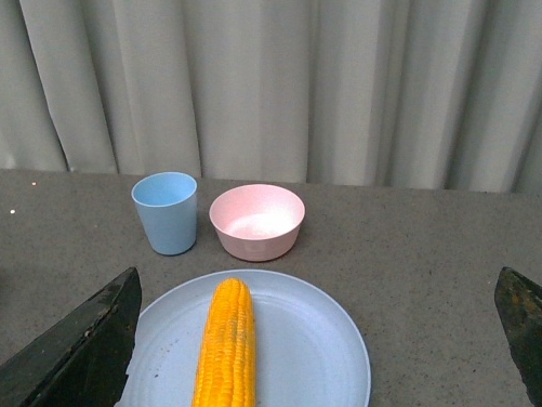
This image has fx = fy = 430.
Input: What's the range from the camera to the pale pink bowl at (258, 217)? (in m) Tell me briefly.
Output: Along the camera's viewing axis, the pale pink bowl at (258, 217) is 0.590 m out.
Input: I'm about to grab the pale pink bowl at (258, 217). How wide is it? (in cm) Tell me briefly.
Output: The estimated width of the pale pink bowl at (258, 217) is 11.2 cm.
